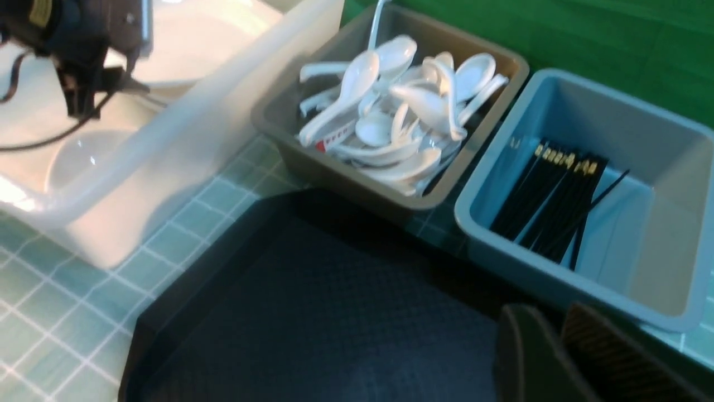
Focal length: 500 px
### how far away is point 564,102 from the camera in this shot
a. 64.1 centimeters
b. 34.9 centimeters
a.

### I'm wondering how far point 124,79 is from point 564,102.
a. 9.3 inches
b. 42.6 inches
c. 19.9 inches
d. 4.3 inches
c.

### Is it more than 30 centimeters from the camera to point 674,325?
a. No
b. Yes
b.

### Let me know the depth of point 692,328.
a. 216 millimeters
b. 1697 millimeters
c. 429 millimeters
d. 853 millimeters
c.

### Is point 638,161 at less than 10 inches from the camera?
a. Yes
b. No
b.

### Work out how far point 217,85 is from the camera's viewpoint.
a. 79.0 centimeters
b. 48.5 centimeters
b.

